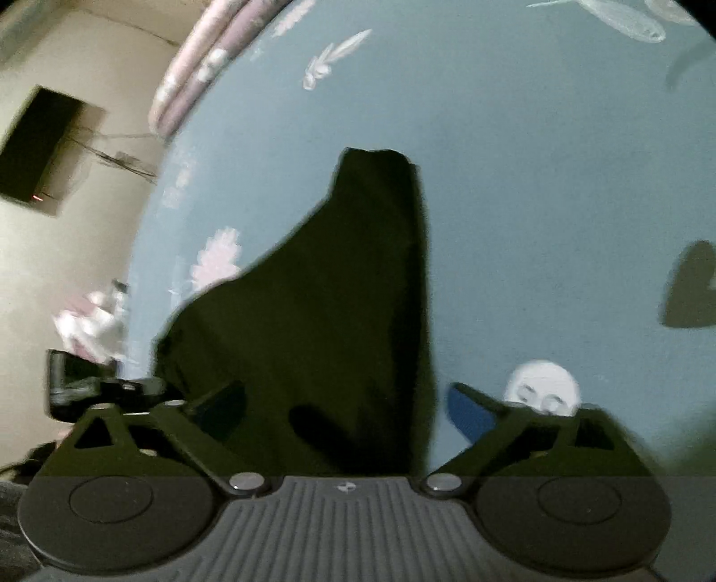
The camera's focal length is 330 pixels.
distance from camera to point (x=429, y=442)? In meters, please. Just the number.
0.148
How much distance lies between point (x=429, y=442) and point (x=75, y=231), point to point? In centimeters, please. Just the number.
214.1
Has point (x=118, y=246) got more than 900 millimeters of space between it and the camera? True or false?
true
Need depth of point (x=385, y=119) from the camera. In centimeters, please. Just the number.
22.9
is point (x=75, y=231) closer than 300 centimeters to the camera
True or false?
true
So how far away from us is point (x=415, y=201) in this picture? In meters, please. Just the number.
0.188
